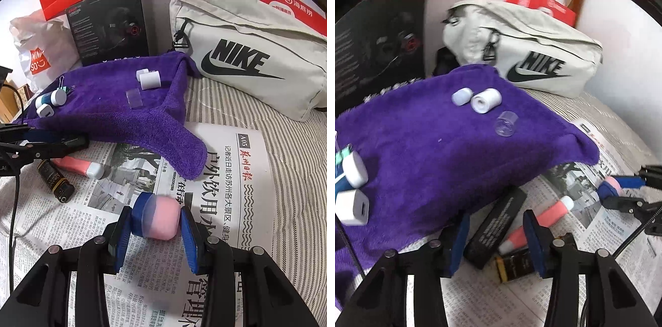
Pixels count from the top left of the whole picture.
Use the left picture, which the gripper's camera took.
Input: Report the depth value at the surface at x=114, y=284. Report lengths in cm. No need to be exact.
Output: 9 cm
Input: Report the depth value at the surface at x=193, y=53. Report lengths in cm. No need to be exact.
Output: 23 cm
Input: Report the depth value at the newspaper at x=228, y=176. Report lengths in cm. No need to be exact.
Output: 14 cm
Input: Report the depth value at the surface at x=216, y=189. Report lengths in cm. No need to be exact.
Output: 13 cm
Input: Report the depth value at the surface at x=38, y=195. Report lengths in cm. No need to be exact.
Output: 14 cm
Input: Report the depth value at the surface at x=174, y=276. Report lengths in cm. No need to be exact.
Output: 9 cm
